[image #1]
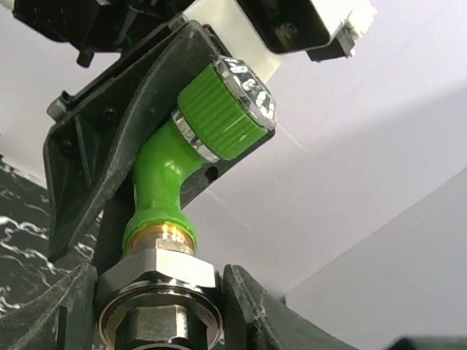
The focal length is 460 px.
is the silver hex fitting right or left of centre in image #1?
left
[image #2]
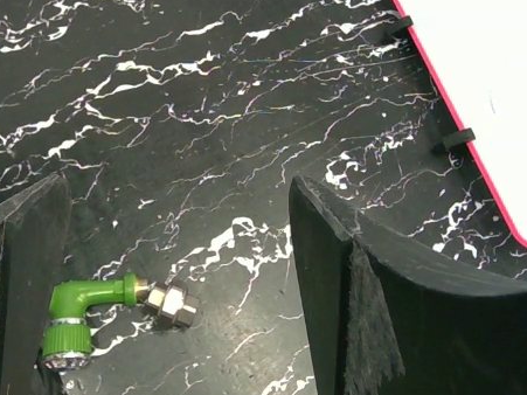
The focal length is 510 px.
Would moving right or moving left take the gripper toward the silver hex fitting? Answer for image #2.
left
